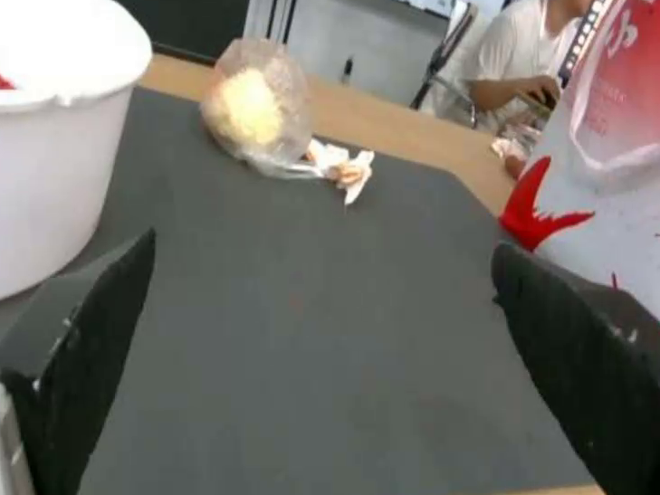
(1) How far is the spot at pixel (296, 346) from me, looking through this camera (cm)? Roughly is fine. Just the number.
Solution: 27
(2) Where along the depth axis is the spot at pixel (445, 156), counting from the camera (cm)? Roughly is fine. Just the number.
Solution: 73
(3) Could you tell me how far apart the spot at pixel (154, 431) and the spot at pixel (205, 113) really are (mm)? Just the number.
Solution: 267
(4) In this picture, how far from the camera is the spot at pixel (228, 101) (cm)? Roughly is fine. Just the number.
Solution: 40
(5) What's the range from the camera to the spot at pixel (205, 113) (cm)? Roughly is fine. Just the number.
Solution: 40
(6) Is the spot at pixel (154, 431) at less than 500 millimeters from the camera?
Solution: yes
